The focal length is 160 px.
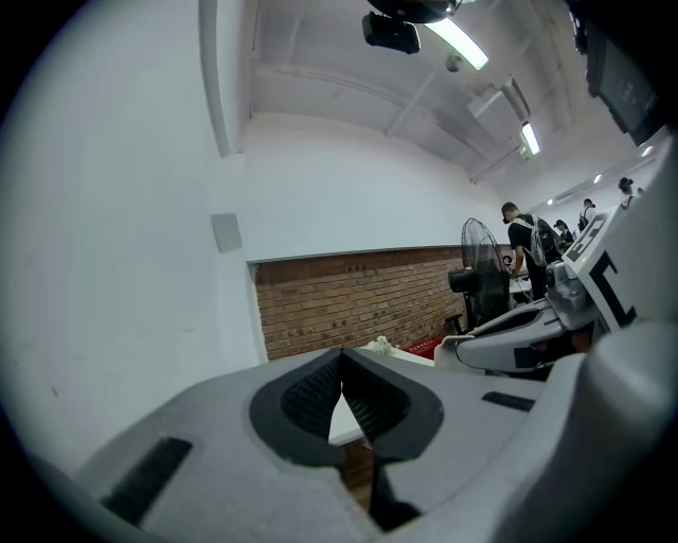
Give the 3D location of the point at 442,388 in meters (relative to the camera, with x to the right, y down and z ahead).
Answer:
(0.044, 0.051, 0.053)

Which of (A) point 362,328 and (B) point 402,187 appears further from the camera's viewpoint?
(B) point 402,187

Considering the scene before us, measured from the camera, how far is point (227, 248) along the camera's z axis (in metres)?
0.84

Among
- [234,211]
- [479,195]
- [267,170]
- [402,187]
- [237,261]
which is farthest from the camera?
[479,195]

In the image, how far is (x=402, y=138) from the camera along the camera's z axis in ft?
6.26

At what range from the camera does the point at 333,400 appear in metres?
0.09

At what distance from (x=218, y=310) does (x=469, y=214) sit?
3288 millimetres

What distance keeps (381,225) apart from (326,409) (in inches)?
55.16

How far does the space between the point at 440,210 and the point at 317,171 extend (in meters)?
1.56

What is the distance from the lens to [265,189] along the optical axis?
1.05 metres

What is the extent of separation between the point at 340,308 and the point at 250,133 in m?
1.81

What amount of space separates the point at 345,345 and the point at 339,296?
38.0cm

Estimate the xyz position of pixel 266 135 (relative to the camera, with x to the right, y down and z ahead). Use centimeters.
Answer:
(-69.9, -128.8, 116.3)

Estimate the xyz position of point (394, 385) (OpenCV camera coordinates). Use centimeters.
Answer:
(2.4, 5.1, 6.1)

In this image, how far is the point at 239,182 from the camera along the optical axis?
31.25 inches

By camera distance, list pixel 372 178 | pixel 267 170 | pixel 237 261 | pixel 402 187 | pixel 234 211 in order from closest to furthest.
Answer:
pixel 234 211, pixel 237 261, pixel 267 170, pixel 372 178, pixel 402 187

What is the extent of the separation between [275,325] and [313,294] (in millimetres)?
342

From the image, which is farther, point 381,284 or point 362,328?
point 381,284

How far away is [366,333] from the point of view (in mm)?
1228

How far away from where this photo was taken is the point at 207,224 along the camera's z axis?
677 millimetres

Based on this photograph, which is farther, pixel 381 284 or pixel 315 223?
pixel 381 284

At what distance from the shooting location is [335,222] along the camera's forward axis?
1.19m

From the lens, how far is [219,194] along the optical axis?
2.402 ft
